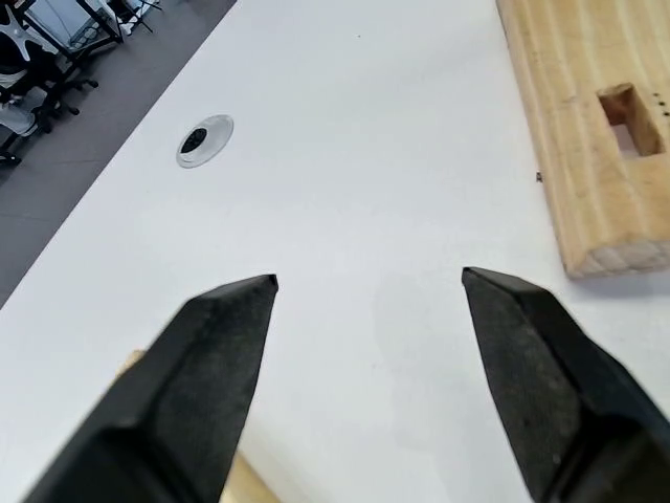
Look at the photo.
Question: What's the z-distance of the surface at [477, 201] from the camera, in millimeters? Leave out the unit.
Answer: 168

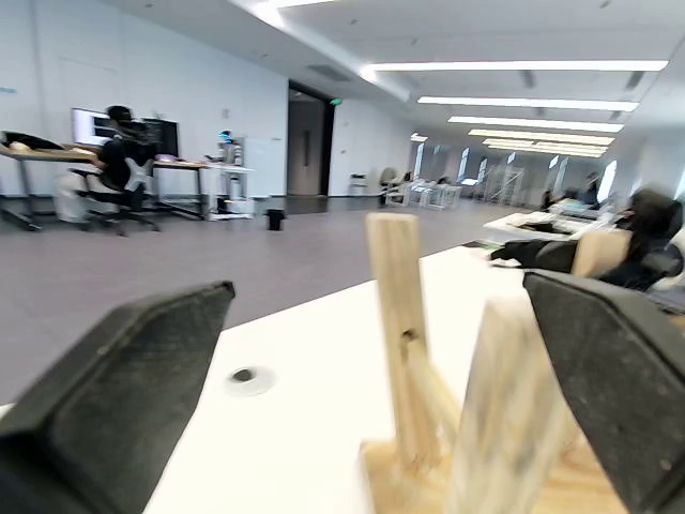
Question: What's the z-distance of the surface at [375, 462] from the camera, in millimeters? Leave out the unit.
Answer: 278

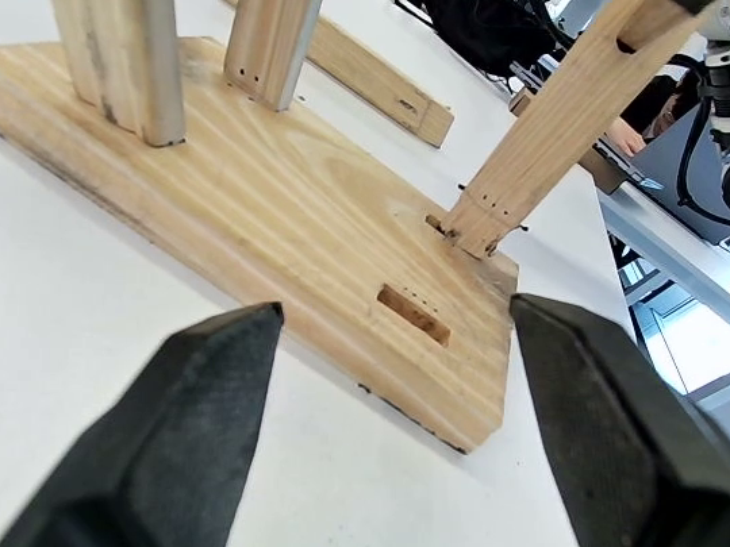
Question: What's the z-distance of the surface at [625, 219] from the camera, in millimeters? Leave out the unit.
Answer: 694

